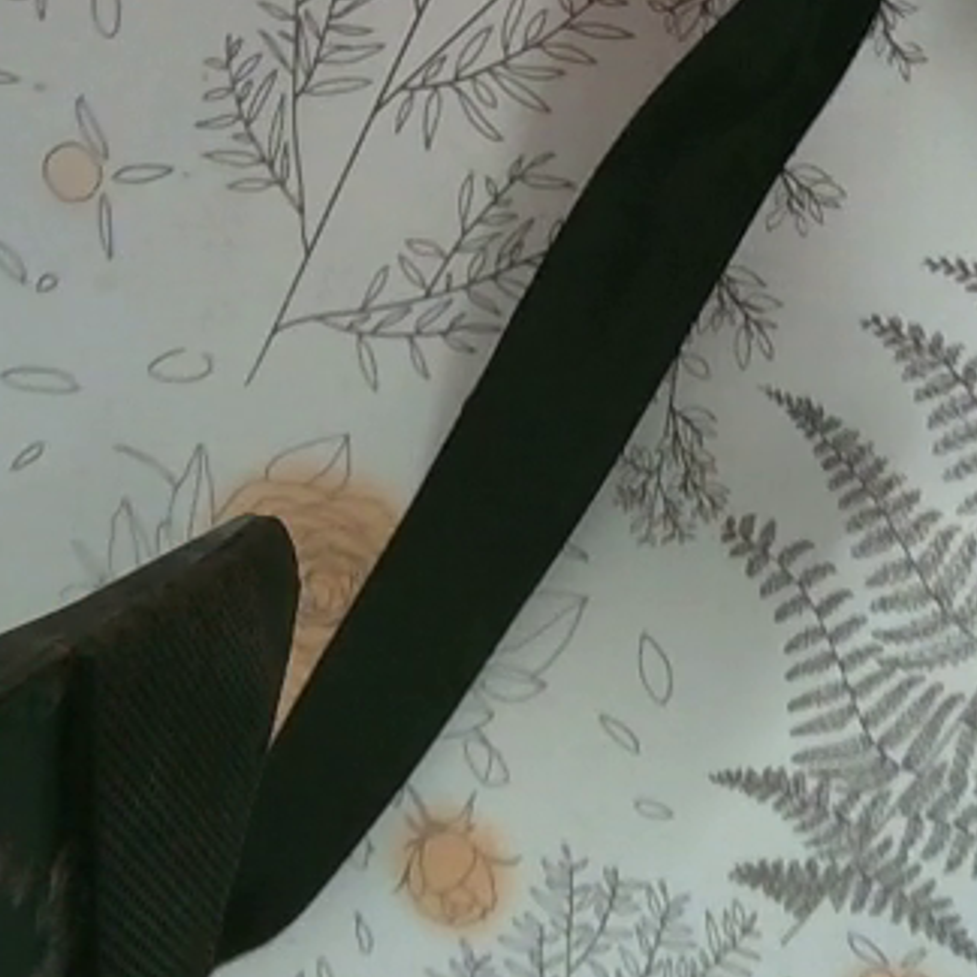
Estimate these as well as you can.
By how much should the gripper move forward to bring its tips level with the black ribbon at (625, 275)?
A: 98 mm
B: 207 mm
C: 22 mm
D: 46 mm
D

Compute the lateral displacement of the black ribbon at (625, 275) from the center of the fingertips. Use mm.
4 mm to the left.

